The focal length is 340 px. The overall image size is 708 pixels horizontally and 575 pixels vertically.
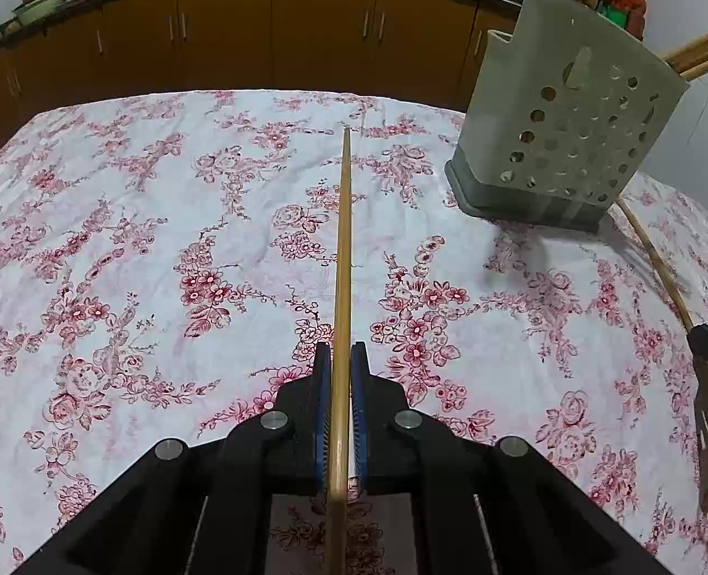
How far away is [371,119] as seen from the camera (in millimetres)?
260

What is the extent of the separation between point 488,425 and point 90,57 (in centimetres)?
178.9

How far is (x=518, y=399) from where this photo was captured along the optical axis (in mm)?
131

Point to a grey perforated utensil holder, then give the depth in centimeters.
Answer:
[563, 132], 15.1 centimeters

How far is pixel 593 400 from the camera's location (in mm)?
133

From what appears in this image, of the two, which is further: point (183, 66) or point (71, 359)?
point (183, 66)

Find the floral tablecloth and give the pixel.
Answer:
[121,241]

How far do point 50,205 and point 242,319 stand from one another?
0.18m

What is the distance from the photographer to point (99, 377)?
110 mm

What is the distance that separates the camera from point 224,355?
0.418 ft

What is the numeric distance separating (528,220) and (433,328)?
0.395ft

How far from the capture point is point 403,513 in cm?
10.1

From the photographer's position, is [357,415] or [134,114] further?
[134,114]

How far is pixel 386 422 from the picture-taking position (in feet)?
0.26

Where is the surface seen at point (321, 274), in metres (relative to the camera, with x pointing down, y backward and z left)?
(-0.006, -0.158, 0.015)

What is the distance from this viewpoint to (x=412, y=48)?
1054mm

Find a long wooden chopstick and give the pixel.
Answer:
(342, 251)

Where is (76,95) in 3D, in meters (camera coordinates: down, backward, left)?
(-0.905, -1.030, 1.334)

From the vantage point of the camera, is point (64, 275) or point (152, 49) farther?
point (152, 49)

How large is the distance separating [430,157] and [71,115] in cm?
37.2
